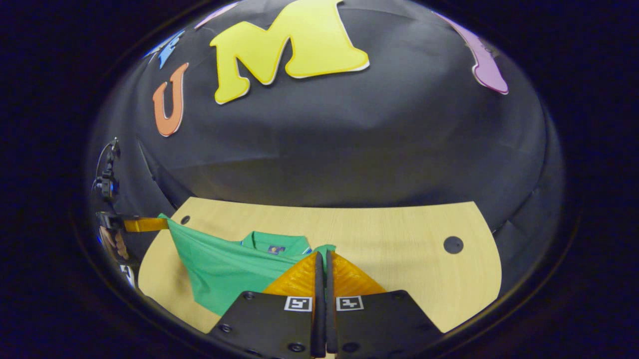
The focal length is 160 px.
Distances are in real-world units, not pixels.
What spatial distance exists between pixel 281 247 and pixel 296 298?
0.932ft

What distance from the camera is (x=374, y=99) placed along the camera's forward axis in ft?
0.745

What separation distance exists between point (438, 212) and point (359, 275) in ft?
1.176

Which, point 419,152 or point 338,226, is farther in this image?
point 338,226

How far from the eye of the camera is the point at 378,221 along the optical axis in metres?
0.351

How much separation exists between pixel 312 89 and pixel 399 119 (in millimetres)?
164

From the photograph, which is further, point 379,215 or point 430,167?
point 379,215

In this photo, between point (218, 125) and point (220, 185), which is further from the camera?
point (220, 185)

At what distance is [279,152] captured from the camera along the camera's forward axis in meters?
0.330

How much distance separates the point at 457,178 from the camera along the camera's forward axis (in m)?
0.287

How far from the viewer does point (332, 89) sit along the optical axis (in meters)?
0.230

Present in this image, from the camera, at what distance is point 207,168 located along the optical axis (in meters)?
0.410

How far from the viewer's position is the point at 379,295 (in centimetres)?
6.1

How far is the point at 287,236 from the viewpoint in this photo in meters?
0.345

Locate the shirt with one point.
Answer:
[219,269]

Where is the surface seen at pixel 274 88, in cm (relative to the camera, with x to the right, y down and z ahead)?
(-8.7, -20.4, 24.5)

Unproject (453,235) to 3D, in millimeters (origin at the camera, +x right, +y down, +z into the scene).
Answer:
(302, 134, 255)

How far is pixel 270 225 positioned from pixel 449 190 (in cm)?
48.1
